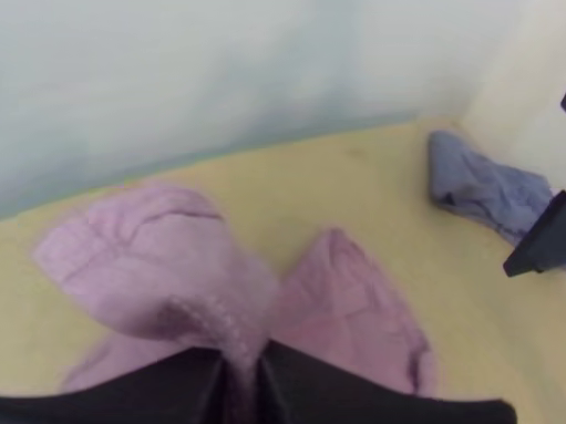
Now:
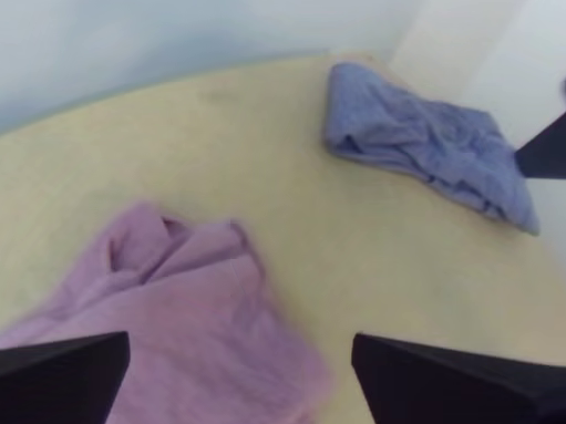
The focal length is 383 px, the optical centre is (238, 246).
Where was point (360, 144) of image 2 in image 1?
[455, 199]
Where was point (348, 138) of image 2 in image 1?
[448, 195]
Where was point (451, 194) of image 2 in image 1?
[513, 240]
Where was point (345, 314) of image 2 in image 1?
[446, 318]
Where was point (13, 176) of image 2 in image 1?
[215, 198]
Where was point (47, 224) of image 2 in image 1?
[250, 238]
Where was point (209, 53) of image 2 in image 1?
[337, 114]
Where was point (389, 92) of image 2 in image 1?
[472, 159]
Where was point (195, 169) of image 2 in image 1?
[347, 209]
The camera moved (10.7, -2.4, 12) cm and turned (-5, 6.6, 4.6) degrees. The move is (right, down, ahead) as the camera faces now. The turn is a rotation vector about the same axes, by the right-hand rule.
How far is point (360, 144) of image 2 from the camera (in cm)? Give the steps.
In image 1: (455, 199)
Lens distortion: too large to triangulate
Depth ≈ 34.9 cm
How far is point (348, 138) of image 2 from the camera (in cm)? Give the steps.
In image 1: (448, 195)
Lens distortion: too large to triangulate
Depth ≈ 34.1 cm
